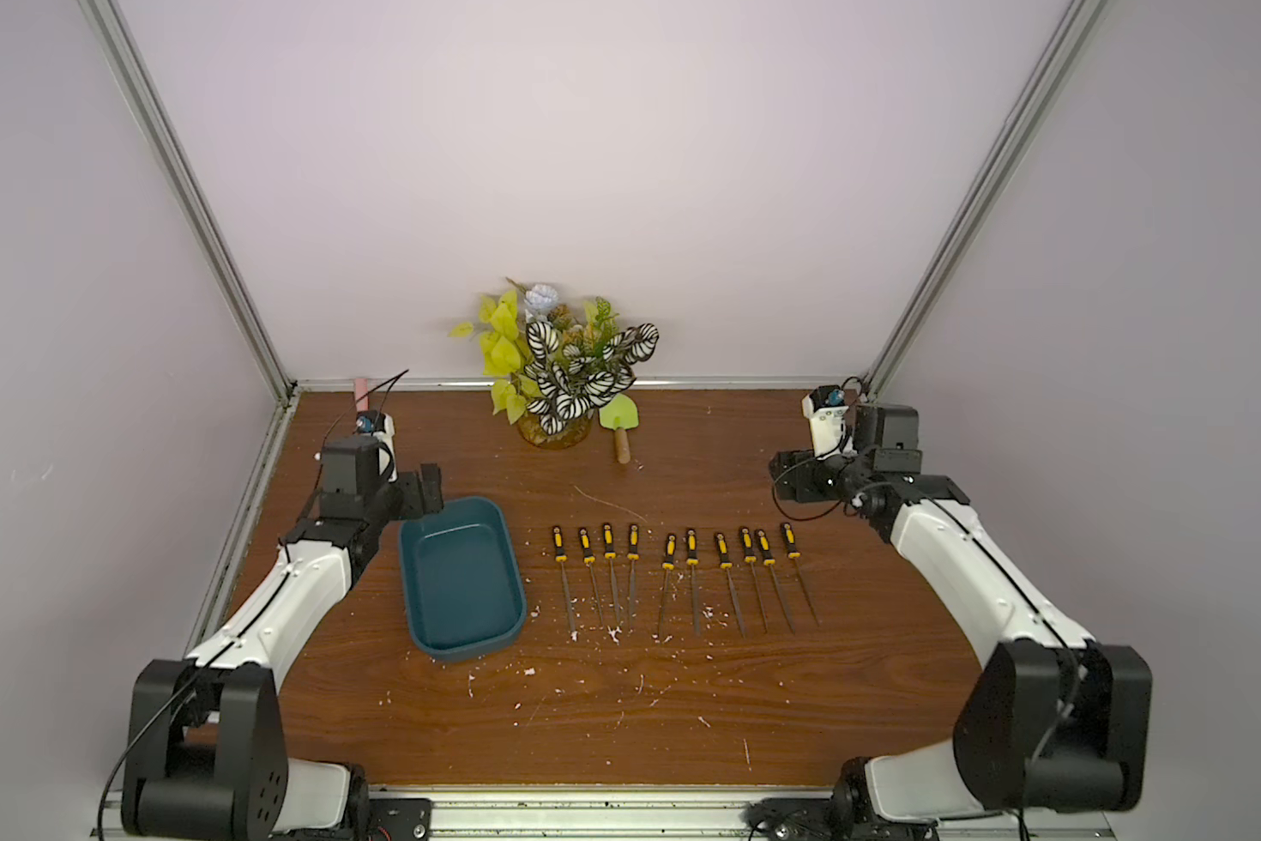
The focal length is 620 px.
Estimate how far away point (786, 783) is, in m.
0.790
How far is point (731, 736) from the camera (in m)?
0.825
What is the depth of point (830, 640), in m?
0.913
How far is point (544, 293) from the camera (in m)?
1.000
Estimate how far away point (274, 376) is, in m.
1.230
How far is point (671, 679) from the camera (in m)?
0.873
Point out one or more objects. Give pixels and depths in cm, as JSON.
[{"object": "green trowel wooden handle", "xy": [622, 416], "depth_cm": 119.3}, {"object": "potted artificial plant", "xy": [550, 366], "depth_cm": 90.1}]
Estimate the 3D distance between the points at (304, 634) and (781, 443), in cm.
91.1
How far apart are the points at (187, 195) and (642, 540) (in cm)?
88.1
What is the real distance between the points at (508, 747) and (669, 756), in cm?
21.1
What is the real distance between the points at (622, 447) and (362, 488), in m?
0.542
